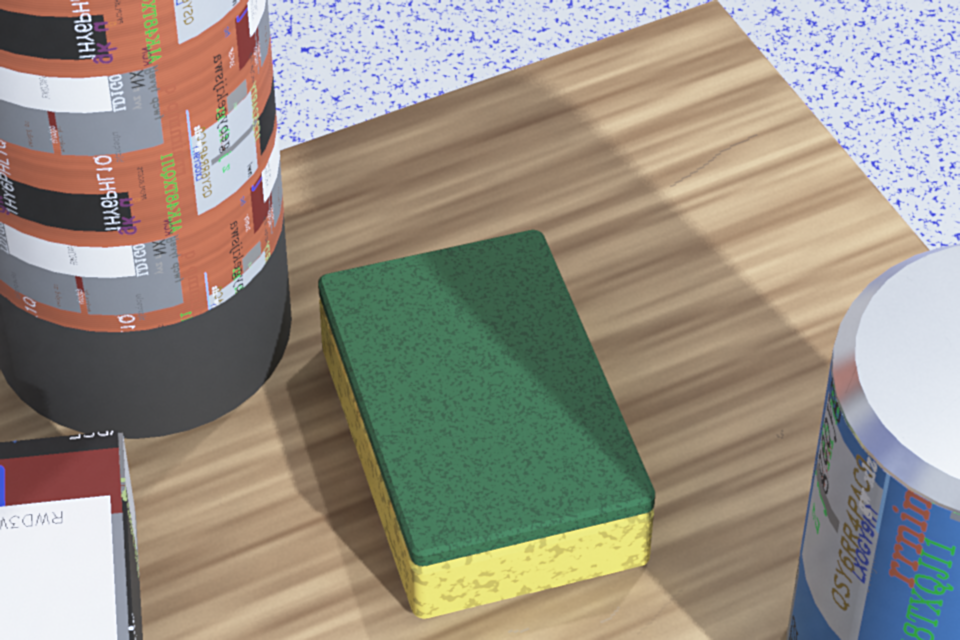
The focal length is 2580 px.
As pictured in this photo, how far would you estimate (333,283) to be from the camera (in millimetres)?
632

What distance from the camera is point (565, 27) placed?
84.28 inches

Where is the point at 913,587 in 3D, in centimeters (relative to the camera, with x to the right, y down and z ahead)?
(8.6, 5.3, 51.0)

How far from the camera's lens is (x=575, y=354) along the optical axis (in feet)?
2.023

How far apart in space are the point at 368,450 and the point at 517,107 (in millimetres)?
141

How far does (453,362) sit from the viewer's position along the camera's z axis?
2.017ft

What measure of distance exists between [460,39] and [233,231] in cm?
154.8

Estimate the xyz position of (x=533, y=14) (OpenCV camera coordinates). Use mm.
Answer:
(45, -255, 2151)

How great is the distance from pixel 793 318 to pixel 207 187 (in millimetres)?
166

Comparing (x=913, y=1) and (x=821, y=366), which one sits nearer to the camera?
(x=821, y=366)

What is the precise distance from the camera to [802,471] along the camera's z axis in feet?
2.061

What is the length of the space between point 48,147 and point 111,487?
0.079 meters

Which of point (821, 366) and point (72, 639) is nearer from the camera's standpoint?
point (72, 639)

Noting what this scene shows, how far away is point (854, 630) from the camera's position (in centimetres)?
53.4

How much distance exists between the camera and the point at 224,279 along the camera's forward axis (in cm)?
60.5

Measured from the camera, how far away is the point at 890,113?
207.4 cm

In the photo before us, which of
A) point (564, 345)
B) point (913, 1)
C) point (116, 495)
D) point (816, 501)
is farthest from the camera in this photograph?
point (913, 1)
